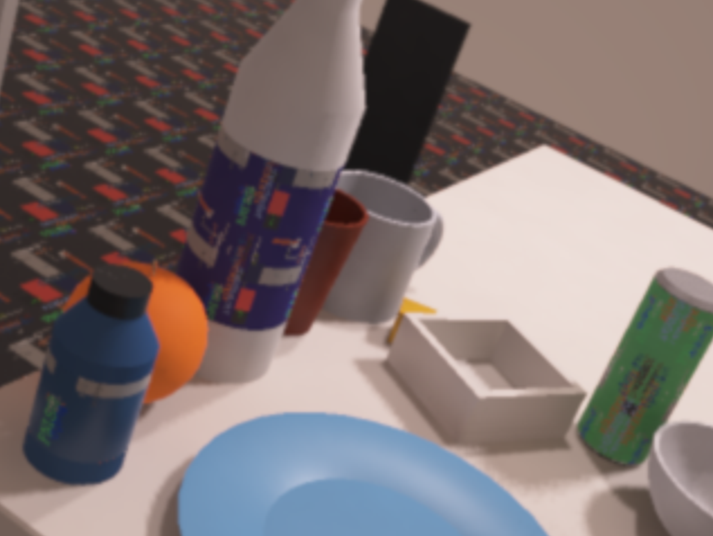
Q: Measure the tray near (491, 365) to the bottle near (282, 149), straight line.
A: 283 mm.
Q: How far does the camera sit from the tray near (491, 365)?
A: 811 mm.
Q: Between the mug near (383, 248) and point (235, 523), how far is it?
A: 279 mm.
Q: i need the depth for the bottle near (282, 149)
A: 608 mm.
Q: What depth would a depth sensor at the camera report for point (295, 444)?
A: 627 mm.
